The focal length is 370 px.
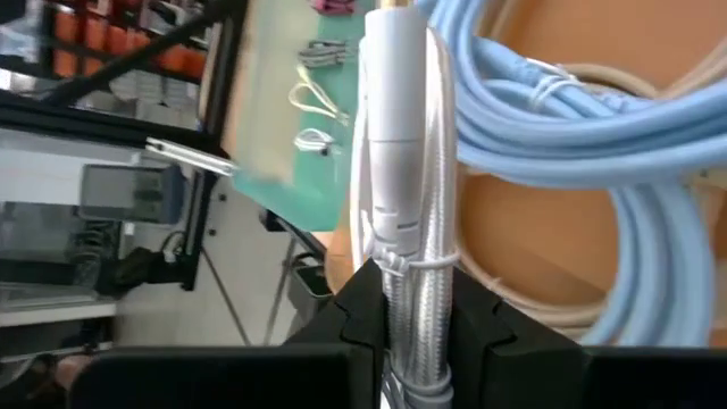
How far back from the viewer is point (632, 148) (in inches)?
4.10

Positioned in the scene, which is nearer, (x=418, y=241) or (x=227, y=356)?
(x=227, y=356)

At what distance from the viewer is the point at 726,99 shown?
0.09m

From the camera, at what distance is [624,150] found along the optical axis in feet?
0.35

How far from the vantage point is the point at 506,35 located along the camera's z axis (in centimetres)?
21.3

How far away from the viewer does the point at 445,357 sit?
0.247 feet

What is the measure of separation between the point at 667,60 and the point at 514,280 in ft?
0.40

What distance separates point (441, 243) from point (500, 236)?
0.476 ft

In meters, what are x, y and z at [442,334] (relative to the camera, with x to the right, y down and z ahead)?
(0.016, 0.027, 0.077)

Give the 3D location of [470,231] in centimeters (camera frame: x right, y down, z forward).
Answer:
(6.4, 1.5, 22.2)

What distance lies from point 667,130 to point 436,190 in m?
0.07

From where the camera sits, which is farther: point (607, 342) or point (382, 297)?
point (607, 342)

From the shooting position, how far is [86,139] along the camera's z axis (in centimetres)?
52.8

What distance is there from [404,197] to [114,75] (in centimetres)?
63.9

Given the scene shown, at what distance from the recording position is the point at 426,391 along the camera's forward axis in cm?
7.5

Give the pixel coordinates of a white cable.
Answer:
[400, 170]

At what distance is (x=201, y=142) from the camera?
631mm

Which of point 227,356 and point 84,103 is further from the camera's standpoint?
point 84,103
